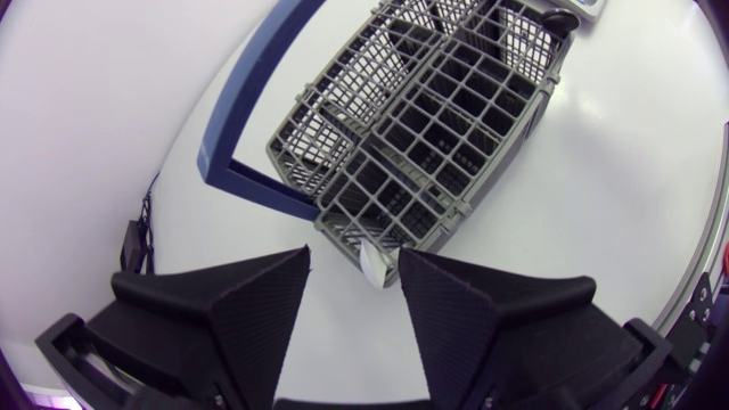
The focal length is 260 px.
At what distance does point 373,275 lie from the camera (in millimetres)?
138

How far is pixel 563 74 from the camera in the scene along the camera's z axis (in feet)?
0.65

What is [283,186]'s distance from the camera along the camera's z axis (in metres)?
0.14

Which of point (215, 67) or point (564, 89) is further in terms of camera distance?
point (215, 67)

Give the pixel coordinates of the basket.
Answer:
(422, 125)

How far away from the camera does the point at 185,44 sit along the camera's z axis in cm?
43.7

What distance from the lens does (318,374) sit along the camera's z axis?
270 millimetres

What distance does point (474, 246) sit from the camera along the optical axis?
22.4 centimetres

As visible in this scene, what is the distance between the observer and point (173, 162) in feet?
1.87

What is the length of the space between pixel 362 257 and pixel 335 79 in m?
0.13

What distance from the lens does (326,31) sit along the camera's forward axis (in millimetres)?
379

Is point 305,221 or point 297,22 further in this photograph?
point 305,221

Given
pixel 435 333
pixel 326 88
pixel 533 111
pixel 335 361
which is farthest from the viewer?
pixel 335 361

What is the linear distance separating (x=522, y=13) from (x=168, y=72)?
2.196ft

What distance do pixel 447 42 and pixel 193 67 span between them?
0.60m

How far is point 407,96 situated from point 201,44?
1.870 ft

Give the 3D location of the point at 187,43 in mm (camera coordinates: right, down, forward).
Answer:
(-386, -329, 440)

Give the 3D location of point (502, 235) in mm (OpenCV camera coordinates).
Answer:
(141, 47, 213)

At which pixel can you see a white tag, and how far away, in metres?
[374,264], 0.141 metres
